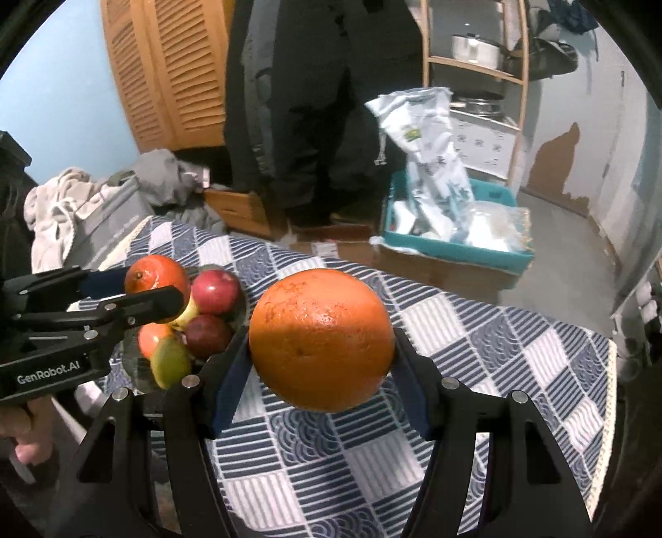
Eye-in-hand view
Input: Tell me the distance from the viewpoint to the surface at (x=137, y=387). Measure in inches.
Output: 10.1
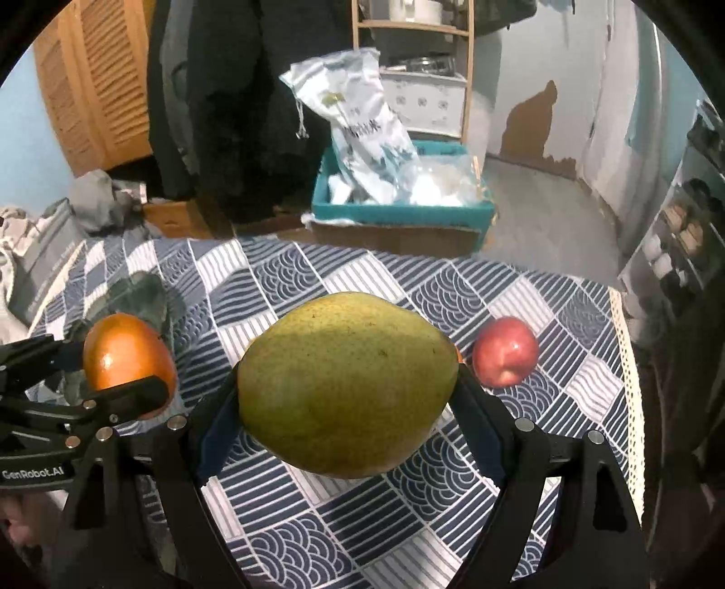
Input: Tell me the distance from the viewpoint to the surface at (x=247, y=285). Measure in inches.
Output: 13.5
